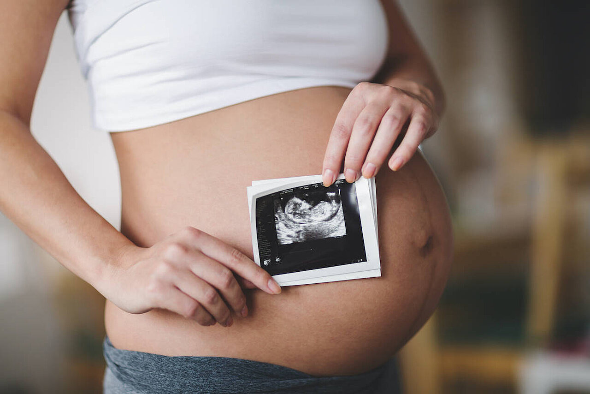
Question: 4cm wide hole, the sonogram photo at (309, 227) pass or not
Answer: No

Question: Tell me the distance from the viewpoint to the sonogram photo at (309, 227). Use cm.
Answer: 62.7

